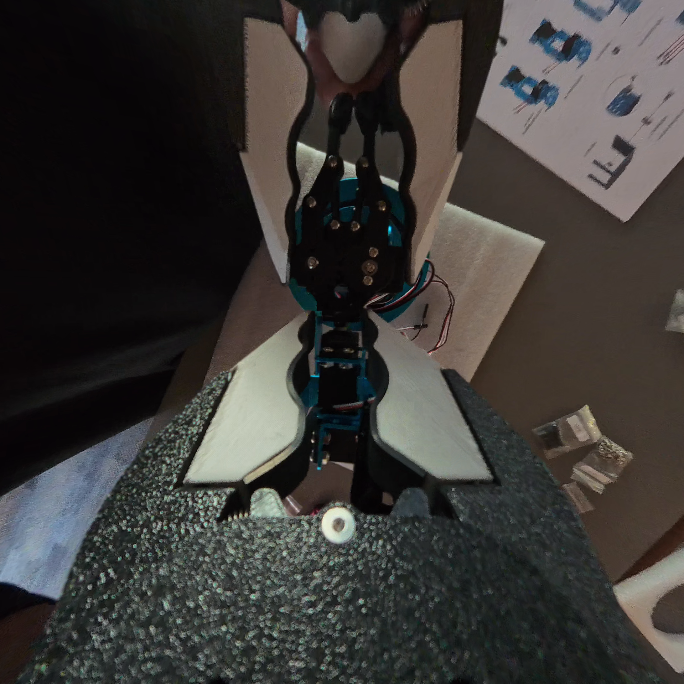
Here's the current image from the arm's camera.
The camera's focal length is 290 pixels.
The distance between the camera and the blue bracket segment seen at (333, 403) comes out to 14.4 centimeters.
Weighing the spot at (531, 375) against the spot at (74, 340) for camera distance, the nearer is the spot at (74, 340).
Relative to the camera, the spot at (563, 346) sits at a depth of 30.1 centimeters.
The 3D distance between the blue bracket segment seen at (333, 403) and the printed sheet seen at (592, 92) comes to 36.7 centimeters.
The estimated depth of the printed sheet seen at (592, 92) from the camera is 26.2 centimeters.
The distance between the lens and the spot at (306, 368) is 10.8 centimeters.
Of the spot at (219, 496) and the spot at (12, 56), the one sitting further away is the spot at (12, 56).
